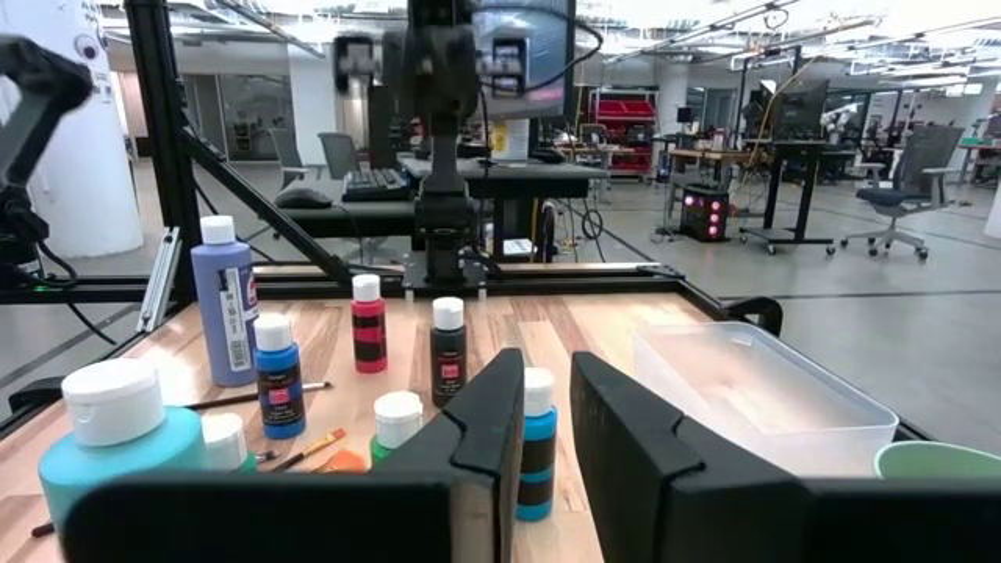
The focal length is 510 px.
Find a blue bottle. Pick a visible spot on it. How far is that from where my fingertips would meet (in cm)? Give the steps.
Where the fingertips would meet: at (548, 370), depth: about 10.9 cm
Blue bottle: at (535, 438), depth: about 32.0 cm
Ahead = object depth - fingertip depth = 32.0 - 10.9 = 21.1 cm
Right of the fingertips: about 1.2 cm
Down from the fingertips: about 7.9 cm
Straight-line distance = sqrt(ahead^2 + right^2 + down^2) = sqrt(21.1^2 + 1.2^2 + 7.9^2) = 22.6 cm
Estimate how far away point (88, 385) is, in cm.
18.6
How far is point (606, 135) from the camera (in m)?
5.22
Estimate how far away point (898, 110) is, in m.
5.05
